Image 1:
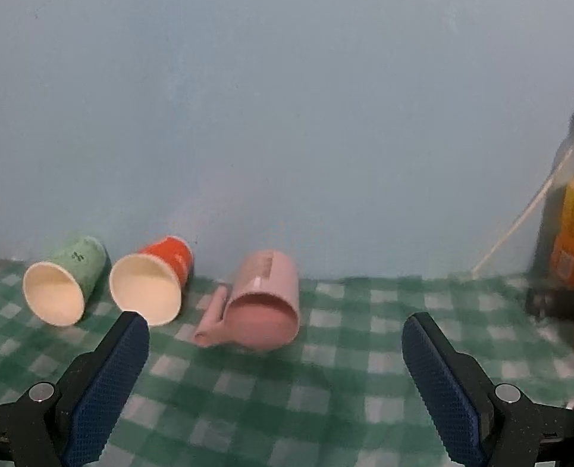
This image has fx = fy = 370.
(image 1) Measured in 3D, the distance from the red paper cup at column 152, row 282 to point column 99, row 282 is 9.9 centimetres.
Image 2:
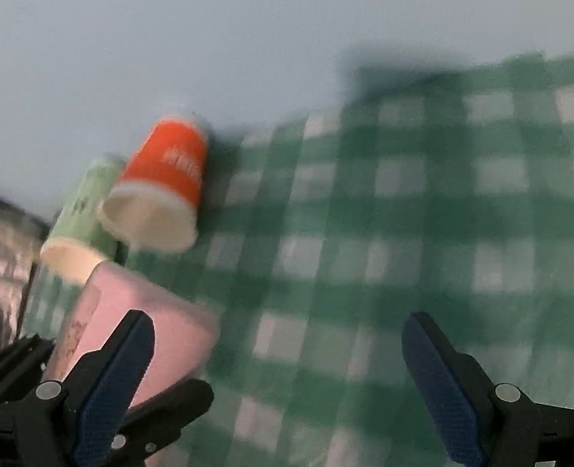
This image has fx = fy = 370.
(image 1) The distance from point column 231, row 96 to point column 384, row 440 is 37.7 centimetres.
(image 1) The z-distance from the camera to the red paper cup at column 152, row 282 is 44.6 centimetres.
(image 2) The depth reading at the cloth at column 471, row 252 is 19.0 centimetres.
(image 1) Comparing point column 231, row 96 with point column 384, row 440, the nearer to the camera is point column 384, row 440.
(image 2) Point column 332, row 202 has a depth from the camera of 25.8 centimetres.
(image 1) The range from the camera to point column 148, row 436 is 25.9 centimetres.
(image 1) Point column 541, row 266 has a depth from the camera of 43.9 centimetres.
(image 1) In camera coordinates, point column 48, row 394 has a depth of 6.6 centimetres.
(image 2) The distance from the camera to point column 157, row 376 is 15.3 centimetres.
